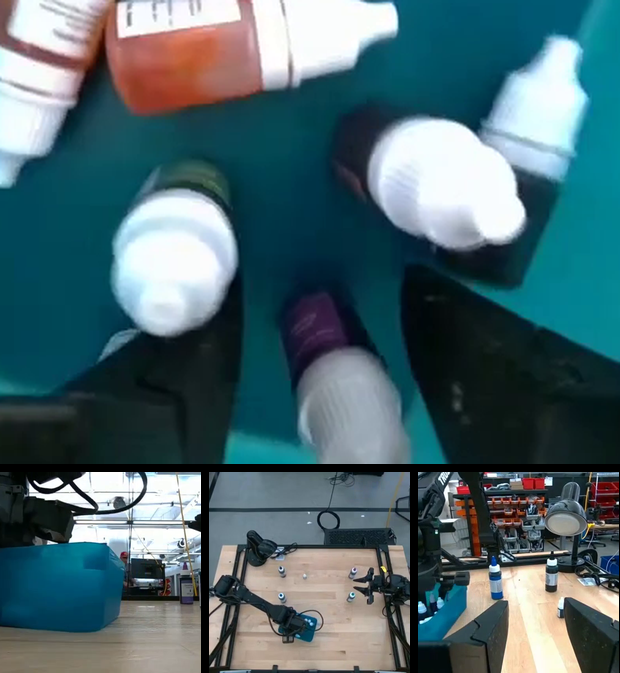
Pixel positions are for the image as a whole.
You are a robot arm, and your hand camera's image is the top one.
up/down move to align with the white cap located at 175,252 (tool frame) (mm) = 25 up
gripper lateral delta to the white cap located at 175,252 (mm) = 22 to the left
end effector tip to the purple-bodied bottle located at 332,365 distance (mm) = 29
